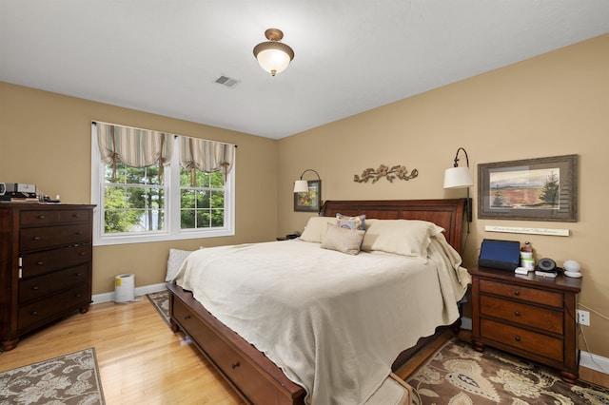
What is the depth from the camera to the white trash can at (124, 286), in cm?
343.4
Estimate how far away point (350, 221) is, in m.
2.988
